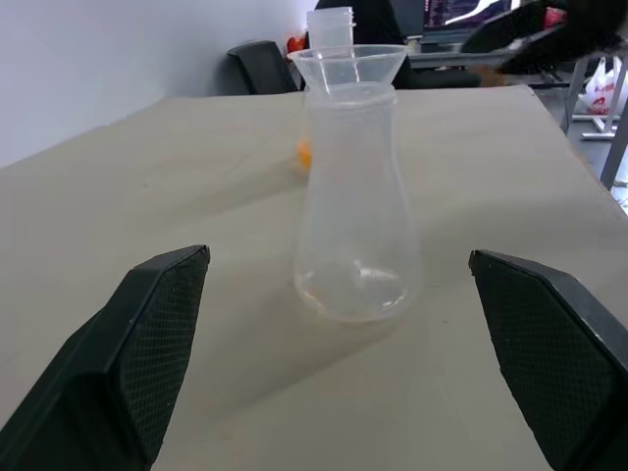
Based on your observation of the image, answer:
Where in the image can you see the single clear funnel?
(350,68)

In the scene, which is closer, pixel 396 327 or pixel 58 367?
pixel 58 367

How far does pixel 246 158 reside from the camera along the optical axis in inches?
20.86

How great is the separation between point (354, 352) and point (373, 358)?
0.038ft

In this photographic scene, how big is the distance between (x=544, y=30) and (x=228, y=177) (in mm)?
350

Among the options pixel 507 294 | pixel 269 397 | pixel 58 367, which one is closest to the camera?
pixel 58 367

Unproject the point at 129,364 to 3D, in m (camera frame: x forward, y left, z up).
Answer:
(0.060, 0.029, -0.020)

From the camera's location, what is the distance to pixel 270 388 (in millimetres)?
210

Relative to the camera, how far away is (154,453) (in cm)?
6.8

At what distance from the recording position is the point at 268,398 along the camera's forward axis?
20.4 centimetres

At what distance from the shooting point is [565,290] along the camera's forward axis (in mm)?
70

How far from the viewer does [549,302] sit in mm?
70

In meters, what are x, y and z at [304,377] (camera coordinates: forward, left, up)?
(0.215, 0.005, -0.079)

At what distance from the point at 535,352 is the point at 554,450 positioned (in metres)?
0.017

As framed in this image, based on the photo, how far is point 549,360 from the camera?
69 mm

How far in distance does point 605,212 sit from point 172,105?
0.847 metres

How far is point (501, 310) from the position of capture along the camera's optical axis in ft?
0.285

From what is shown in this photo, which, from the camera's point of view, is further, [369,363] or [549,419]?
[369,363]
